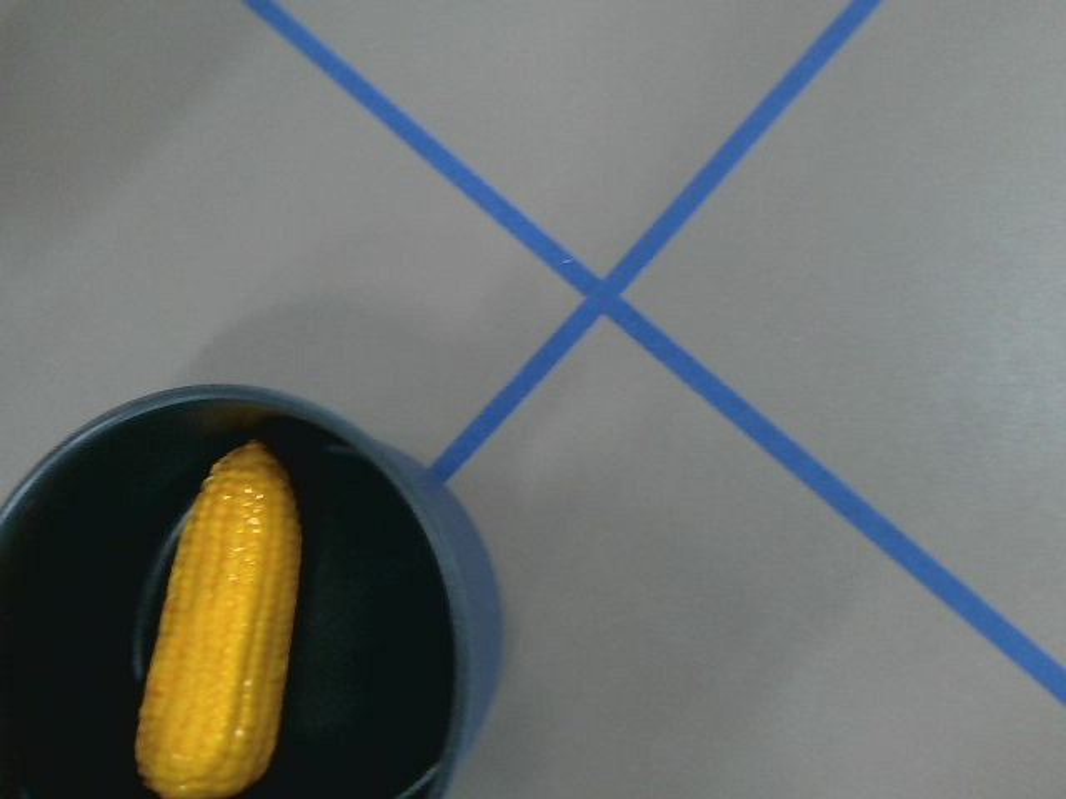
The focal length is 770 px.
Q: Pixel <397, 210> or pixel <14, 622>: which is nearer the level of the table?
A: pixel <397, 210>
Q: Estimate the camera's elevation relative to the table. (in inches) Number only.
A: 12.3
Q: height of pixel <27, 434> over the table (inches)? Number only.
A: 0.0
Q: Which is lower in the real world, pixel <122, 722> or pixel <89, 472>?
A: pixel <122, 722>
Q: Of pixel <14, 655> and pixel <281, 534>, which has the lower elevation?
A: pixel <281, 534>
